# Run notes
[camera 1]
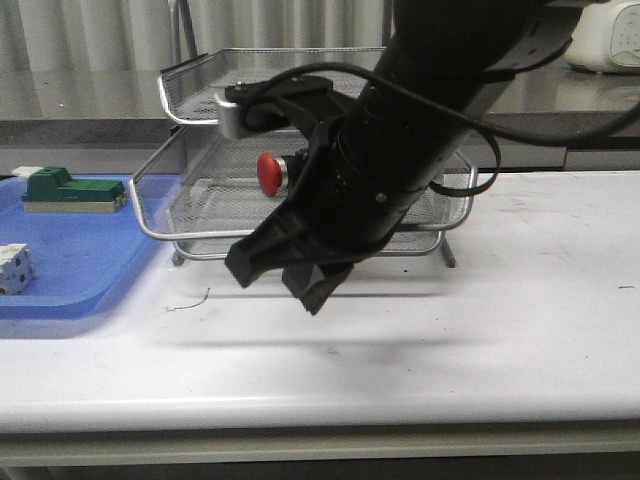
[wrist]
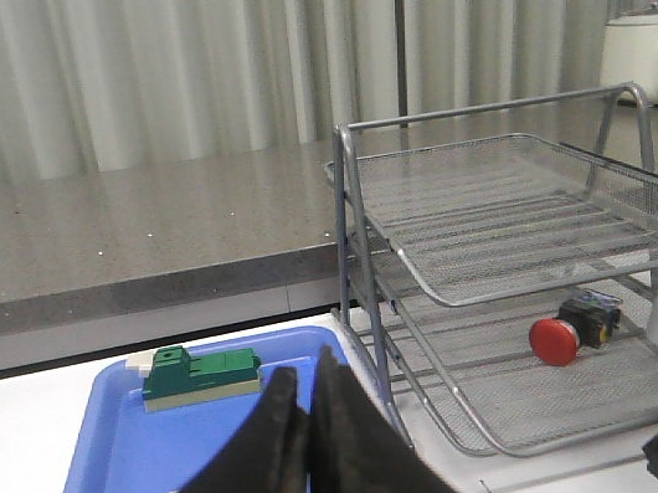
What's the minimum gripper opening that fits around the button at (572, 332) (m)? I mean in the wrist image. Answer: 0.049 meters
